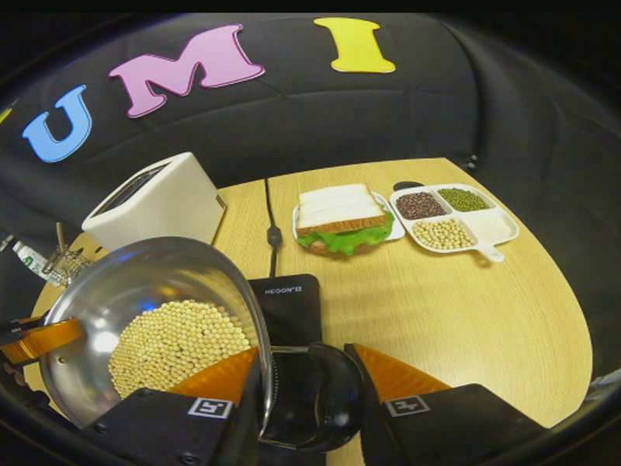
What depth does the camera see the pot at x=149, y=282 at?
7.7 inches
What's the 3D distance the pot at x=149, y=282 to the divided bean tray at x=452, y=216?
15.1 inches
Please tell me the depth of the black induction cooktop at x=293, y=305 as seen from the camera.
8.1 inches
